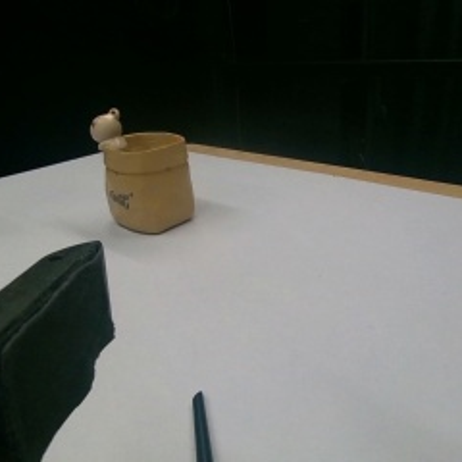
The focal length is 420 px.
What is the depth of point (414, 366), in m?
0.212
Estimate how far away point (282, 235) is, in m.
0.364
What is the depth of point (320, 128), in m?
1.658
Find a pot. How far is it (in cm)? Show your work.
Position in the image: (145, 183)
Opposite edges: (105, 189), (189, 177)
Span in the image = sqrt((189 - 105)^2 + (189 - 177)^2) = 85 px
Real span ≈ 7.7 cm
Depth = focal length * real span / span in the image = 420 * 7.7 / 85 = 38.0 cm
